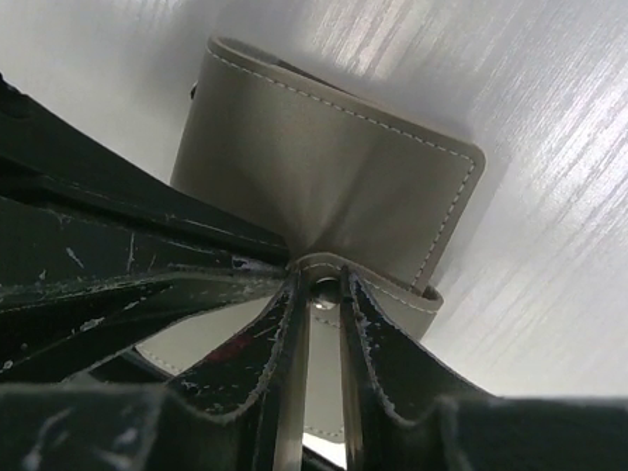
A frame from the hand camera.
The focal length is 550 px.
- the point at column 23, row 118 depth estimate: 95 millimeters
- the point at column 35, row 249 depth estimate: 88 millimeters
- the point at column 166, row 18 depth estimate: 151 millimeters
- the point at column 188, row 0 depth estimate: 147 millimeters
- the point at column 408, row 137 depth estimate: 133 millimeters
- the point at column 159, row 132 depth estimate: 166 millimeters
